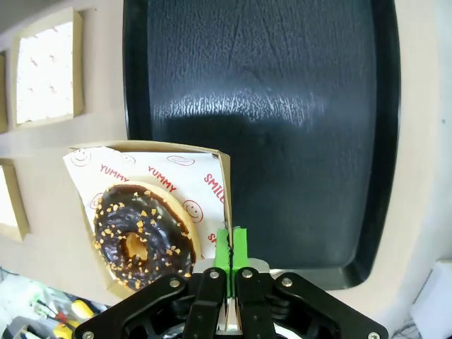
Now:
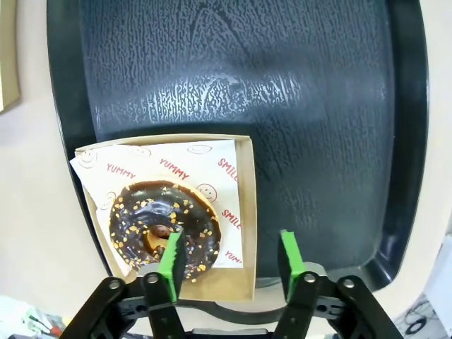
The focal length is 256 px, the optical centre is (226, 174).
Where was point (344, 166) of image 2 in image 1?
[331, 190]
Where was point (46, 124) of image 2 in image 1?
[106, 135]
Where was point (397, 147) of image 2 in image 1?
[372, 179]
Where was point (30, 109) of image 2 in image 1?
[92, 120]
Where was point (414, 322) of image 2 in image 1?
out of view
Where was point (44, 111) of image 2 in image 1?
[106, 125]
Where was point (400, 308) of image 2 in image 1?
[375, 310]
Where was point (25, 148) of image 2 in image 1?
hidden
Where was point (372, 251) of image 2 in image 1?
[350, 256]
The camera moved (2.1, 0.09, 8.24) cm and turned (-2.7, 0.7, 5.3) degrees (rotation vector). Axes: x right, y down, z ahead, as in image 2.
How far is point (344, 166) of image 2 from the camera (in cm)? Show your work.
Match in image 1: (331, 190)
Lens distortion: too large to triangulate
Depth ≈ 19.0 cm
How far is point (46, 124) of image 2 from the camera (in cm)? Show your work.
Match in image 1: (106, 135)
Lens distortion: too large to triangulate
Depth ≈ 20.4 cm
